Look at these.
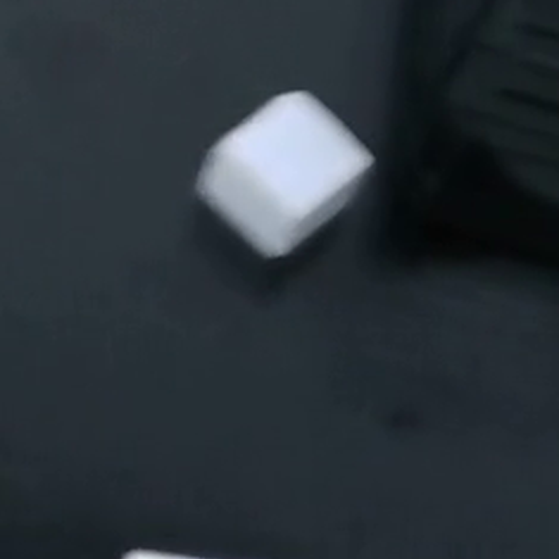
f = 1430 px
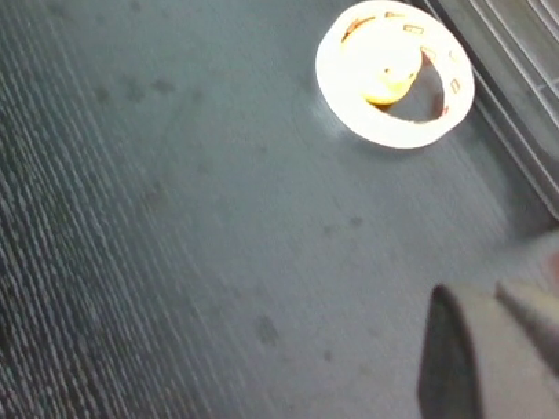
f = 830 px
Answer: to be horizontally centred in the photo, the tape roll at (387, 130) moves left.
